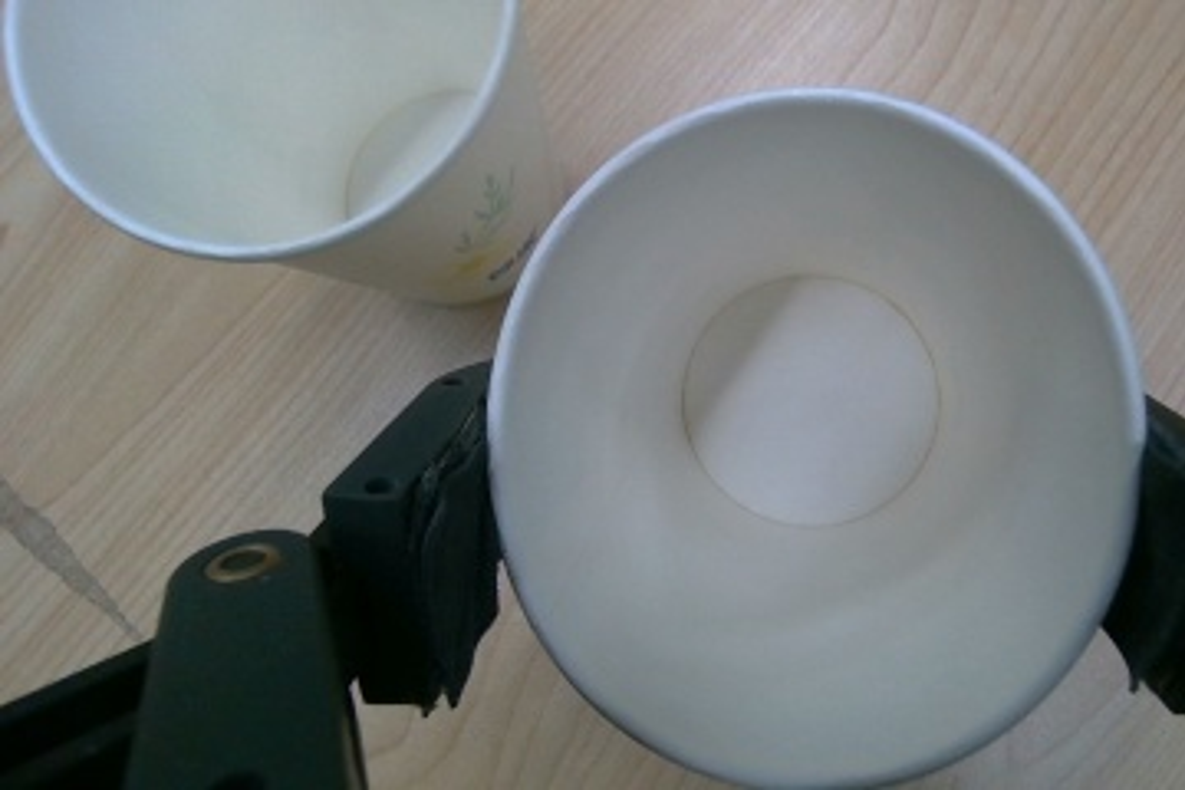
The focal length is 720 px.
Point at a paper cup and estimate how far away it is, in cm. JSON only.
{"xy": [814, 429], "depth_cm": 13.8}
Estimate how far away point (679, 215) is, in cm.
9.3
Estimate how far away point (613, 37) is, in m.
0.18
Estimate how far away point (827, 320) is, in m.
0.14
